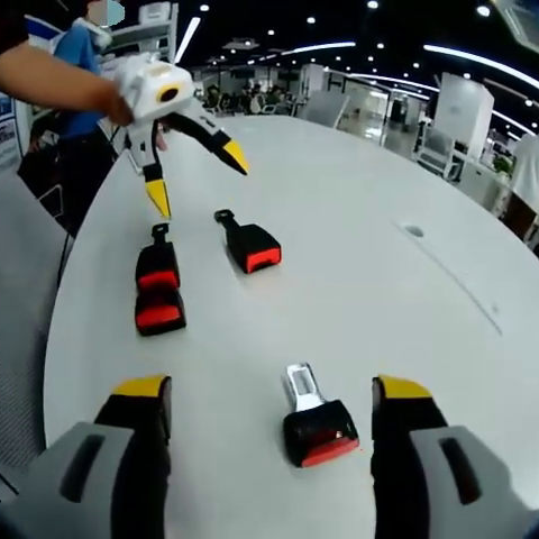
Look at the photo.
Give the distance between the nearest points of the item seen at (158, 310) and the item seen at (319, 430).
10.2 cm.
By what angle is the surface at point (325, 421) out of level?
12°.
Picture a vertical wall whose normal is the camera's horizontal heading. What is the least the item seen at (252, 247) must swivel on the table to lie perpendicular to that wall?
36°.
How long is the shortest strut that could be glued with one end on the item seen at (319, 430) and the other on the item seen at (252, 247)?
11.9 cm.
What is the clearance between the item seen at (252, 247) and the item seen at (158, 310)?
7.9 cm.
